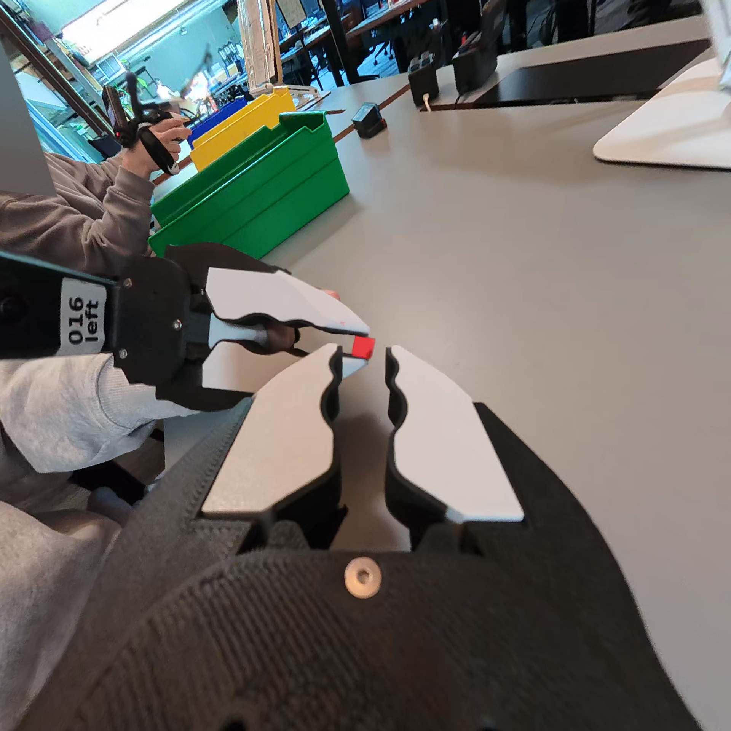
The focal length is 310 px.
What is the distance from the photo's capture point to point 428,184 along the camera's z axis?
386 millimetres

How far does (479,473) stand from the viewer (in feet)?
0.240

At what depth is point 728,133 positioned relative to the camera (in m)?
0.231

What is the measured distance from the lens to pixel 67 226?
0.675 metres

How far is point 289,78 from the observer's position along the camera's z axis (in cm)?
358.9

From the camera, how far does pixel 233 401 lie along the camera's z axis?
0.546 ft

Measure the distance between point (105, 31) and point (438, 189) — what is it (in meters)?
6.864

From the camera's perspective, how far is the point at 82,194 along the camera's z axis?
2.692 feet

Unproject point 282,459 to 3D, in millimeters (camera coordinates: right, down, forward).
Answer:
(-20, 23, 75)

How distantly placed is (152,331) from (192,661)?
175 millimetres

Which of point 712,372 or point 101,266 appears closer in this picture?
point 712,372

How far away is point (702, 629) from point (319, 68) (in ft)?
19.202

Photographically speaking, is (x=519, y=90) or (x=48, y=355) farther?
(x=519, y=90)

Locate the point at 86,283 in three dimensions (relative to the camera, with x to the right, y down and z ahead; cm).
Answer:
(-14.5, -4.3, 16.0)

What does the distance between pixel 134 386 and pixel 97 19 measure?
696.5cm

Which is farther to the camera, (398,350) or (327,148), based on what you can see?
(327,148)

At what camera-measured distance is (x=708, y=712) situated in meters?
0.099
